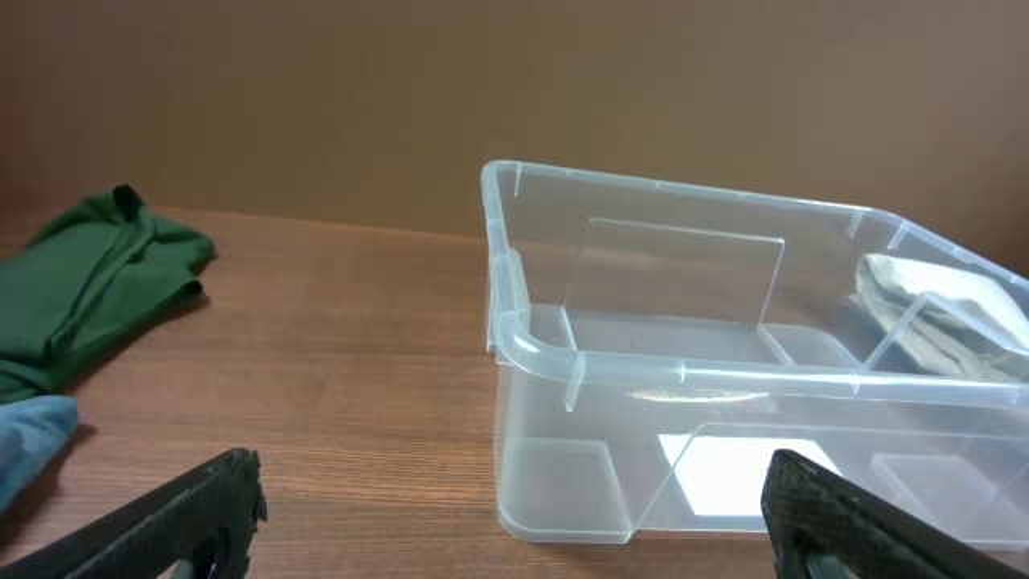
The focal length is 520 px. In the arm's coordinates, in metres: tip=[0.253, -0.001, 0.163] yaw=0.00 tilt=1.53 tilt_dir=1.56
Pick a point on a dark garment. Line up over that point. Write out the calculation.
Dark garment: at (102, 275)
Going straight down, the gripper lands: below the image
Error right in the image ≈ -0.280 m
Error up in the image ≈ 0.263 m
Image right, in the arm's axes = (cos(yaw), sin(yaw)) = (cos(0.00), sin(0.00)) = (1.000, 0.000)
Image up, in the arm's axes = (-sin(yaw), cos(yaw)) = (0.000, 1.000)
Move = error right * image right + error up * image up = -0.280 * (1.000, 0.000) + 0.263 * (0.000, 1.000) = (-0.280, 0.263) m
Goal = tip + move = (0.253, -0.001) + (-0.280, 0.263) = (-0.027, 0.262) m
Distance to move = sqrt((-0.280)^2 + 0.263^2) = 0.384 m
Lined up before moving (within 0.02 m)? 0.384 >= 0.02, so no
